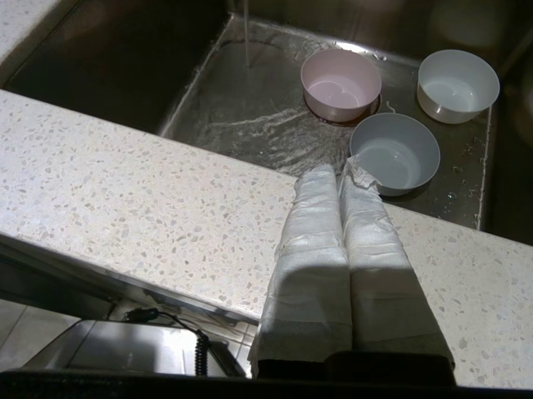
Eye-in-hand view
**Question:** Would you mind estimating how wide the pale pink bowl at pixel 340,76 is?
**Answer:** I'd put it at 11.6 centimetres.

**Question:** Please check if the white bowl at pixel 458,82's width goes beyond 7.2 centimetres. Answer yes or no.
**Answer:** yes

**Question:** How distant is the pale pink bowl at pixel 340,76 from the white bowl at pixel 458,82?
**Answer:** Straight line: 18.3 centimetres.

